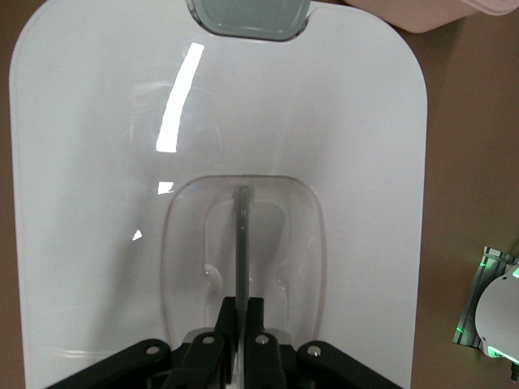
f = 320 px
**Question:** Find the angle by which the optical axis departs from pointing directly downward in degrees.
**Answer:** around 18 degrees

